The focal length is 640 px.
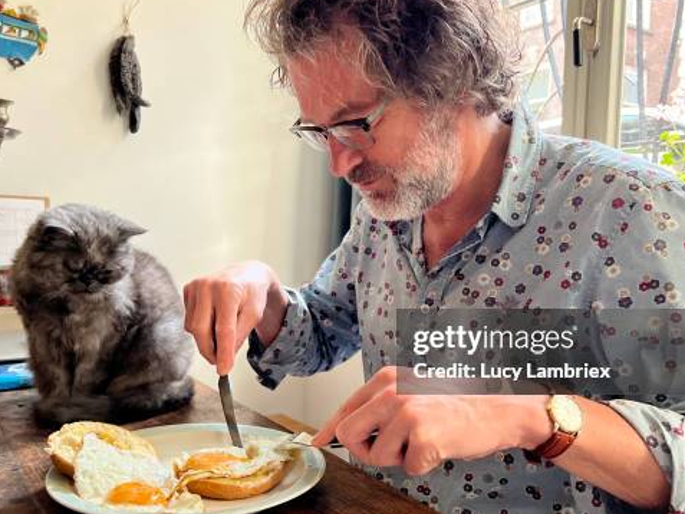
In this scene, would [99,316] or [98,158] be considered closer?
[99,316]

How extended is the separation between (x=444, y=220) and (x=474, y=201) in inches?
2.2

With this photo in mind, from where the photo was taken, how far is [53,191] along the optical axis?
2053 mm

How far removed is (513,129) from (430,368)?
370 mm

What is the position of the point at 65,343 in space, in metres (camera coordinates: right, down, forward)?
(-0.45, 0.14, 1.03)

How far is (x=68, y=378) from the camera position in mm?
1032

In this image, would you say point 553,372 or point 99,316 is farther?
point 99,316

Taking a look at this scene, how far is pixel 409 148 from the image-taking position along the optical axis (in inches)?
35.2

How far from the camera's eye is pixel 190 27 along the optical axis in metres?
2.31

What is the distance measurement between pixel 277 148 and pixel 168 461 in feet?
6.12

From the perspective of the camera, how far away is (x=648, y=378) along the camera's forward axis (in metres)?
0.75

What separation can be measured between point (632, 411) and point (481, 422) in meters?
0.17

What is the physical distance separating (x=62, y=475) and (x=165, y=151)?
1.73 meters

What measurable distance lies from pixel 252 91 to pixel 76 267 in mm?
1549

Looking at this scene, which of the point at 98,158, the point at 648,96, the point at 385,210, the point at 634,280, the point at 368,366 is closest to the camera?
the point at 634,280

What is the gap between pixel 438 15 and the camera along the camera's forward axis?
2.88 feet

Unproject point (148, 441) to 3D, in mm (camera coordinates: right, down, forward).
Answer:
(-255, 242, 836)

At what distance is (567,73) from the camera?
180cm

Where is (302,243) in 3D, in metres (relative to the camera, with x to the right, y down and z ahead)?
(-0.17, -0.06, 2.61)

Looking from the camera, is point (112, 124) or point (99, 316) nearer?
point (99, 316)

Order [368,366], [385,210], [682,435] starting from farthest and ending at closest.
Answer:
1. [368,366]
2. [385,210]
3. [682,435]

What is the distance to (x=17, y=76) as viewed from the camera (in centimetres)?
197

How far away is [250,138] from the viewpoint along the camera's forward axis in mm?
2479
